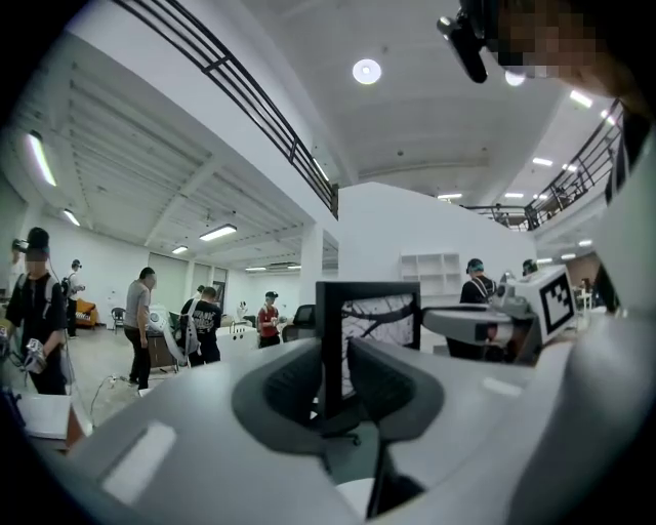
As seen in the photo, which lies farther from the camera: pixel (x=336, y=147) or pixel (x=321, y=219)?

pixel (x=336, y=147)

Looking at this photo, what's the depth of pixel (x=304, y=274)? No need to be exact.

2.2 m

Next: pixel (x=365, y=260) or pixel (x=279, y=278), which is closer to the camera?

pixel (x=365, y=260)

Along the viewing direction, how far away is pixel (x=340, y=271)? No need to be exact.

2.9 m

